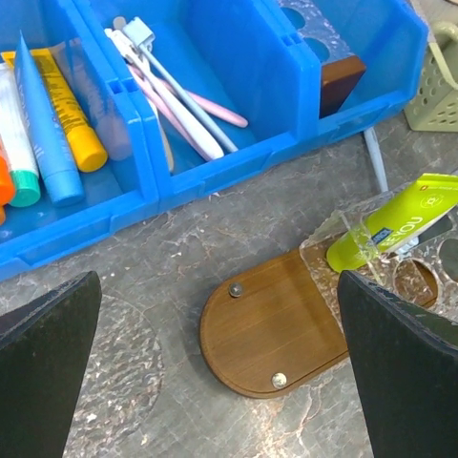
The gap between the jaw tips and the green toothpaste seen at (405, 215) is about 0.167 meters.
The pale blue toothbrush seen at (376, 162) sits 0.352 meters from the gripper's fingertips.
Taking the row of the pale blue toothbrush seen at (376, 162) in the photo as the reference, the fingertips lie below it.
